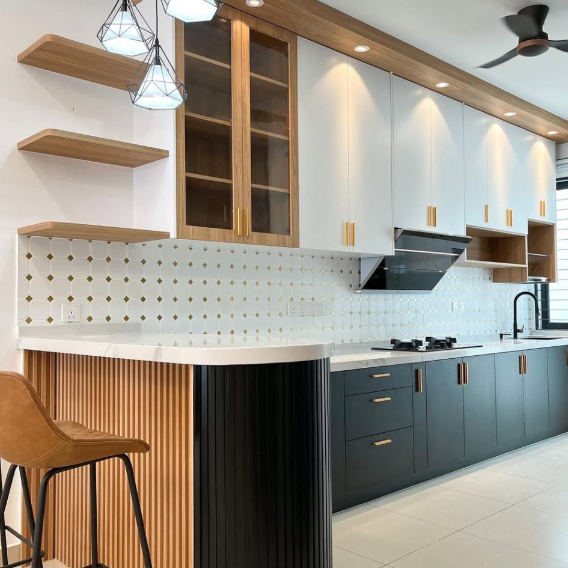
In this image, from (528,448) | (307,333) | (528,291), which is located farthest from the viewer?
(528,291)

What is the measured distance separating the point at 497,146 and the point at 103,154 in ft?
10.7

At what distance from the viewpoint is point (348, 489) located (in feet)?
10.5

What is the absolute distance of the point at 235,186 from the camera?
2.99 meters

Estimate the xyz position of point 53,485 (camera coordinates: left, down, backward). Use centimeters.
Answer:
(102, 89, -273)

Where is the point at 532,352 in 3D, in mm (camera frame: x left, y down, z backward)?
(-1903, 524, -4652)

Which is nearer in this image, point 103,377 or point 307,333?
point 103,377

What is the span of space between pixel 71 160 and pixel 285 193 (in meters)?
1.08

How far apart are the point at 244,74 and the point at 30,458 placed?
2093mm

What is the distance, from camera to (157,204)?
2886 millimetres

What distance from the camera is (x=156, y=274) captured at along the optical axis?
3.14 meters

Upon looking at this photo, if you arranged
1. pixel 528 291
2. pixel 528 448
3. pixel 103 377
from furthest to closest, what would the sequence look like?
1. pixel 528 291
2. pixel 528 448
3. pixel 103 377

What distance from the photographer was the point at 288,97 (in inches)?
129

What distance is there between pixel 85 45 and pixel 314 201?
1403 millimetres

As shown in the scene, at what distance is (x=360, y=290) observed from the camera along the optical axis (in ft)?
13.6

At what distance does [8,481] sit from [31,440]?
40 cm

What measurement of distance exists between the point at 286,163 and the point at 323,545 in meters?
1.95

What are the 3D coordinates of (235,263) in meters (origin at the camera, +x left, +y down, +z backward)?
(0.28, -0.12, -3.48)

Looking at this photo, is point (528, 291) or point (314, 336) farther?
point (528, 291)

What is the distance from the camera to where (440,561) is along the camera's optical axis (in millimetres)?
2610

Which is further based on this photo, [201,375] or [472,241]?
[472,241]

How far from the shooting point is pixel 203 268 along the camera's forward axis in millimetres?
3334

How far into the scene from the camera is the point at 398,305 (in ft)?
14.6
